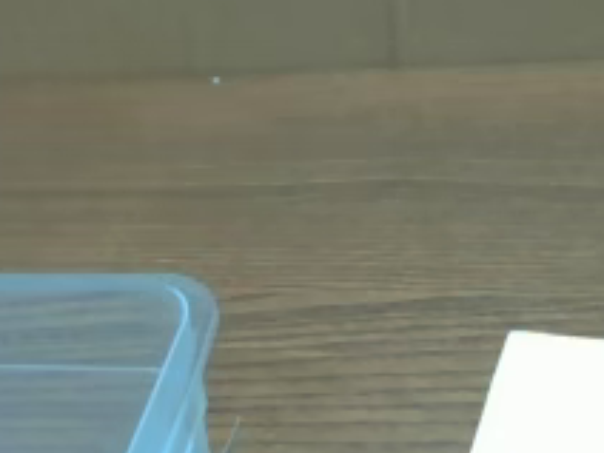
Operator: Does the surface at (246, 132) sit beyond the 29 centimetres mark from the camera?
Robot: yep
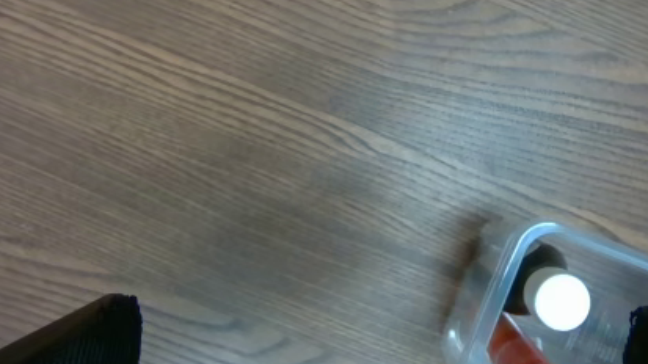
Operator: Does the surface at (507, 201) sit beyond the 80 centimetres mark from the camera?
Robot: nope
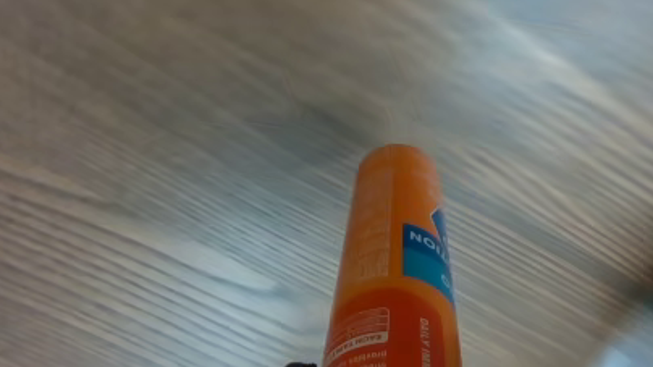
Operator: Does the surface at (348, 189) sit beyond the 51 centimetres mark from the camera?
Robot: nope
